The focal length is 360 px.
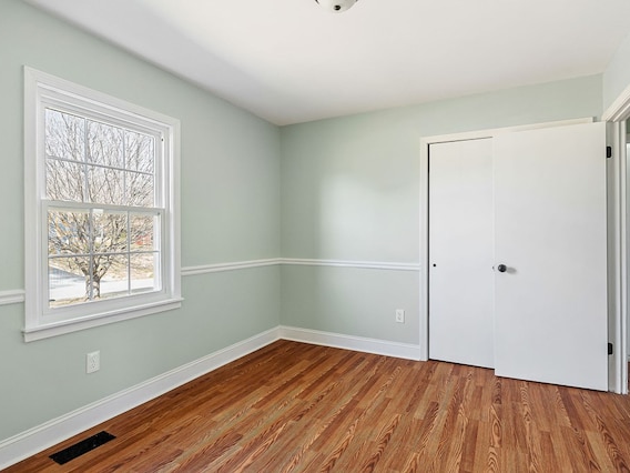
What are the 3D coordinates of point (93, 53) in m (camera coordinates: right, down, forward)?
(-1.39, -1.14, 2.28)

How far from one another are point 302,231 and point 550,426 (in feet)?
9.06

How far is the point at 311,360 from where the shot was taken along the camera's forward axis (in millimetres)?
3433

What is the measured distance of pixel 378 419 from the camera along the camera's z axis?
7.60 ft

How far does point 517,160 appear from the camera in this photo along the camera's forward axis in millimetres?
2898

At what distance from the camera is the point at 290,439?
211cm

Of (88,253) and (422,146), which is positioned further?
(422,146)

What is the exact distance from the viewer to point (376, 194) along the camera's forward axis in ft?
11.9

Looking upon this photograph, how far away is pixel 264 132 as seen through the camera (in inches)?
154

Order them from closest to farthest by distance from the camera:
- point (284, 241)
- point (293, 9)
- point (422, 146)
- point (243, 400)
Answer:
point (293, 9)
point (243, 400)
point (422, 146)
point (284, 241)

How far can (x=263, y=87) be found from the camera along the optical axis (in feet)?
10.1

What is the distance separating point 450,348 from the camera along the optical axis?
3.30m

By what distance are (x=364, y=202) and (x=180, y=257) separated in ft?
6.11

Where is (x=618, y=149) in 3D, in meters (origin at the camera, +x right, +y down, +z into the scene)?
(2.30, -0.66, 2.67)

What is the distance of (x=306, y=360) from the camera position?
11.3 feet

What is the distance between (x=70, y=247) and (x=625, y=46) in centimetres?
369

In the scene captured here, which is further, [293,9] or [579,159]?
[579,159]

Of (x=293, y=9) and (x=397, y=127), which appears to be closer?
(x=293, y=9)

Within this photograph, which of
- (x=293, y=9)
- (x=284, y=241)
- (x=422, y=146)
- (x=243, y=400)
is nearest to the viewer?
(x=293, y=9)

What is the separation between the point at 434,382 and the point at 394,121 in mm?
2415

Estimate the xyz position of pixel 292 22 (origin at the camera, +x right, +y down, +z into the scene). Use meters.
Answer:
(-0.13, -1.27, 2.14)

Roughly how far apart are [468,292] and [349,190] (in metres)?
1.53

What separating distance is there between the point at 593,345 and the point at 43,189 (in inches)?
153
